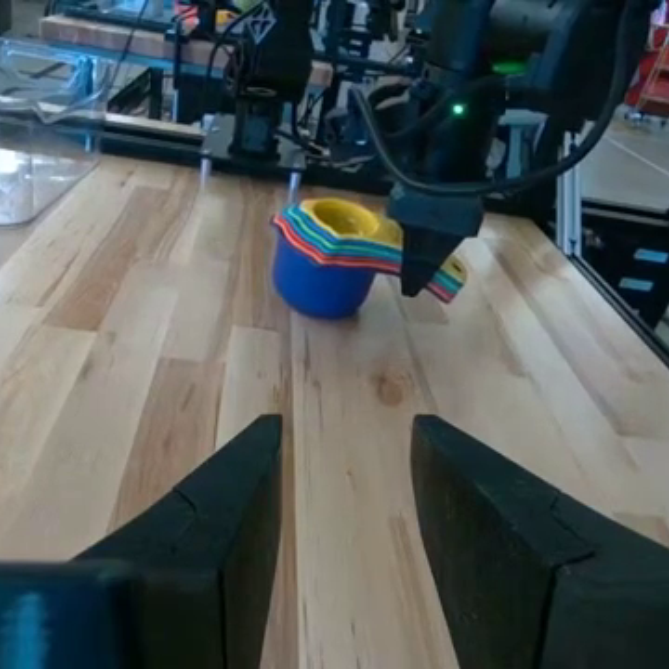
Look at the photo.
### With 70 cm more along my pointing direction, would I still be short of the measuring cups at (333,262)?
no

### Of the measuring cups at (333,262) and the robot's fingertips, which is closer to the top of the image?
the measuring cups at (333,262)

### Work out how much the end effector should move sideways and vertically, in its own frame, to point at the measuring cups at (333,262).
right: 1.2 cm, down: 4.0 cm

